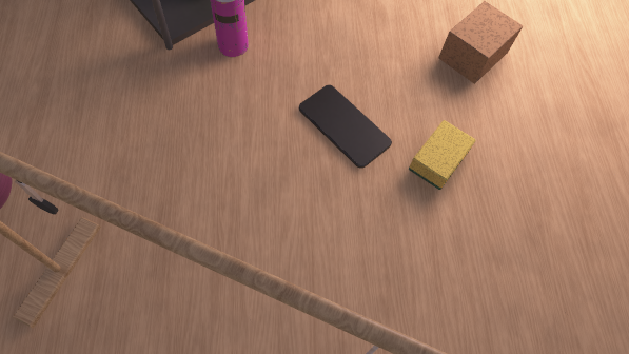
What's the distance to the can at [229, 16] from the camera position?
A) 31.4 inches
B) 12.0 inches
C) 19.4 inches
A
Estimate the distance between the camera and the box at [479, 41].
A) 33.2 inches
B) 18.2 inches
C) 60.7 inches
A
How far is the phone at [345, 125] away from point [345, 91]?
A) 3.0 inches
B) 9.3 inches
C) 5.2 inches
A
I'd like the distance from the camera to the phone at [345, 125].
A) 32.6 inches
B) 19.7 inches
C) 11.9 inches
A
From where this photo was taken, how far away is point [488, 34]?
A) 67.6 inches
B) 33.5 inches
B
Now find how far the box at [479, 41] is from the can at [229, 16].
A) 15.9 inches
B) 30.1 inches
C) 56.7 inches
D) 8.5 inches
A
